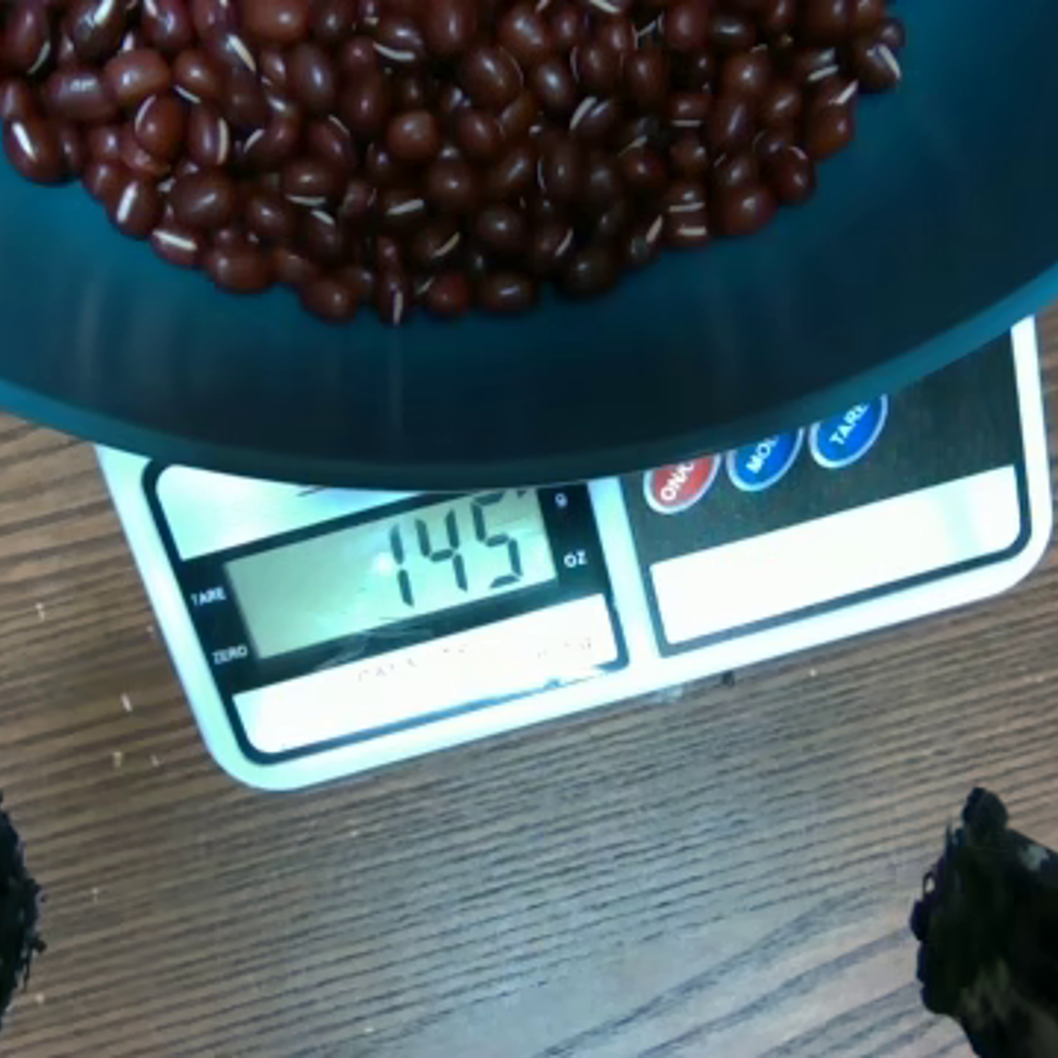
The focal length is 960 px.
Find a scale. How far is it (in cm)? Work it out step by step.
Location: (395, 621)
Endpoints: (160, 624), (1047, 500)
Apparent span = sqrt((1047 - 160)**2 + (624 - 500)**2) = 896 px
Actual span ~ 15.3 cm
Depth = focal length * actual span / apparent span = 960 * 15.3 / 896 = 16.4 cm
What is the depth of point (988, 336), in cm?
7.4
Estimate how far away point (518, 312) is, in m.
0.123
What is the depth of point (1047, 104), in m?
0.094
